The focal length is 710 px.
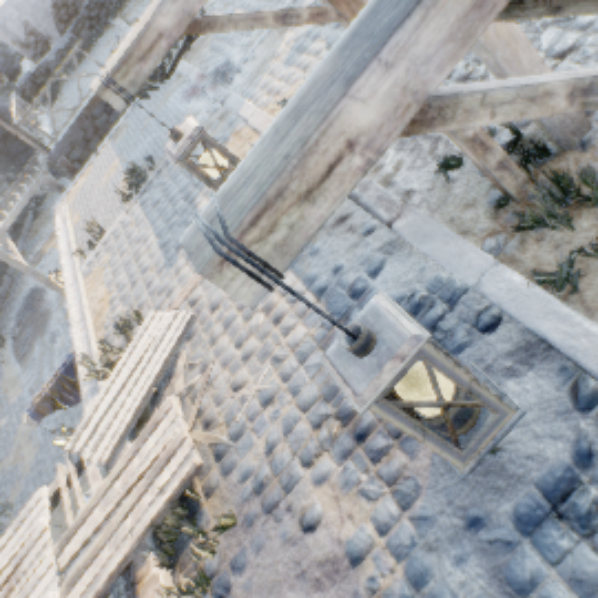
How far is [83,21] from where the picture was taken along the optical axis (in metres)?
25.2

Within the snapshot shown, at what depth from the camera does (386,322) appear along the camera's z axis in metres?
2.07

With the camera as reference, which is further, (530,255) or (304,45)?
(304,45)

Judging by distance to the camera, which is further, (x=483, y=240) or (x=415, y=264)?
(x=415, y=264)

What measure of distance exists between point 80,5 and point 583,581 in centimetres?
2648

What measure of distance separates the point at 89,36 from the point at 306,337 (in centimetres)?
2269

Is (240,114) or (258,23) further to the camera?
(240,114)

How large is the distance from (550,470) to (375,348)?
2.66 metres

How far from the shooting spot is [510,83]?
204 cm

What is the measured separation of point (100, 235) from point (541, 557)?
10.4 m

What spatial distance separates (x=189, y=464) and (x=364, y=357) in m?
4.71

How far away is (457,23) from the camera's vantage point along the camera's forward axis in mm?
1763

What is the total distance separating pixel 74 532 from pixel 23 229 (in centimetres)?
2744

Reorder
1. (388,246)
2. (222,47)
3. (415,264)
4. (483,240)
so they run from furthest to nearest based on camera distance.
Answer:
(222,47) → (388,246) → (415,264) → (483,240)

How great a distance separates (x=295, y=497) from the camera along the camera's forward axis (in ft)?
18.5

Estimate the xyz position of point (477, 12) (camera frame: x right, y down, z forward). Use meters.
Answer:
(0.44, -0.71, 1.77)

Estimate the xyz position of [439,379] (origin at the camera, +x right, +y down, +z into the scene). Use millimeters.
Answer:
(427, 245, 2181)

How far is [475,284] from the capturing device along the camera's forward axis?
5.36 metres

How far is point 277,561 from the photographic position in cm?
542

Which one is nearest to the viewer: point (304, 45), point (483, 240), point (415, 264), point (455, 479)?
point (455, 479)

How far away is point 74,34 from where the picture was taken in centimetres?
2538

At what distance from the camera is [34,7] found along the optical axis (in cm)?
2505

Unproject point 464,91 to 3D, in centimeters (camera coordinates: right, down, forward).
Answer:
(45, -57, 196)
